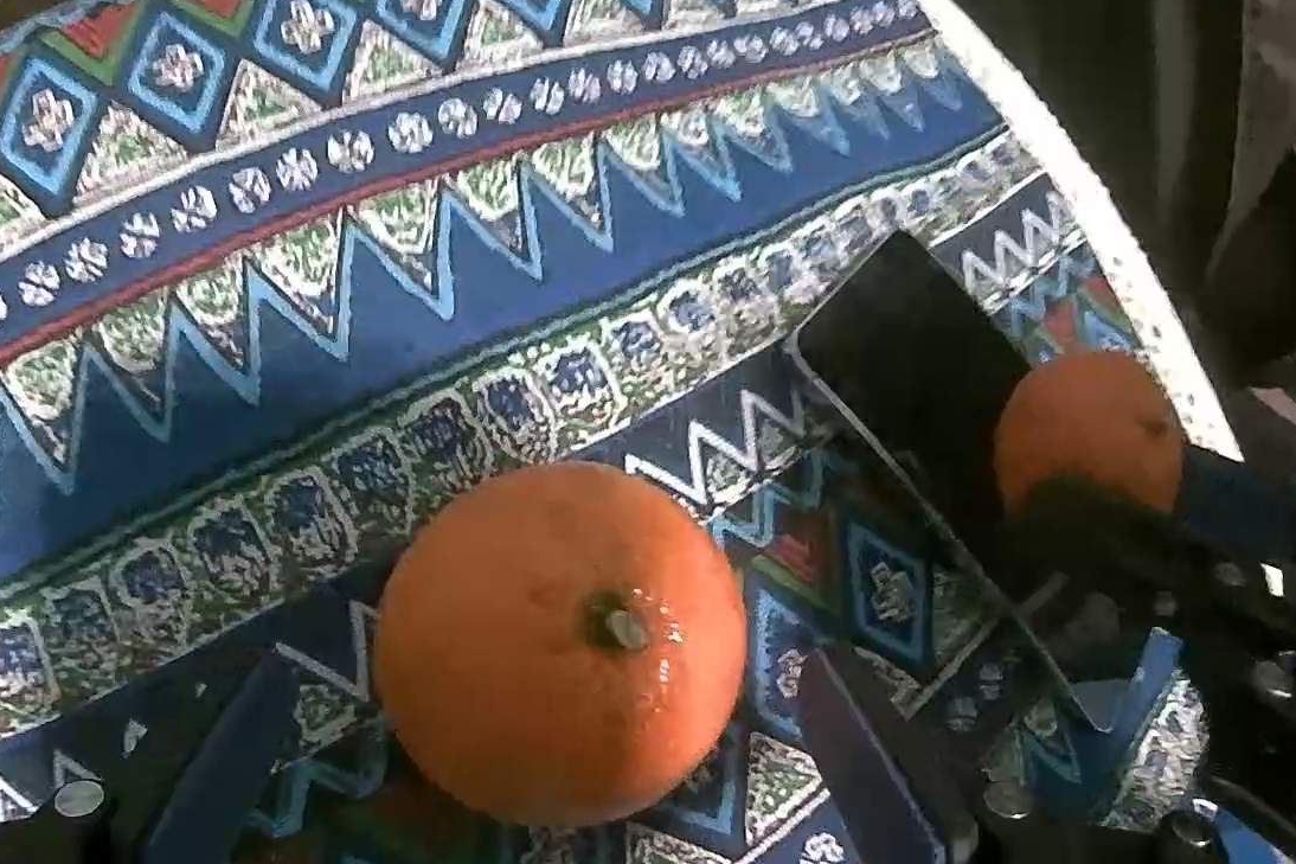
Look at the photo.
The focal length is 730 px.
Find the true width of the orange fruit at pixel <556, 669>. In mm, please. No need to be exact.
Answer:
59 mm
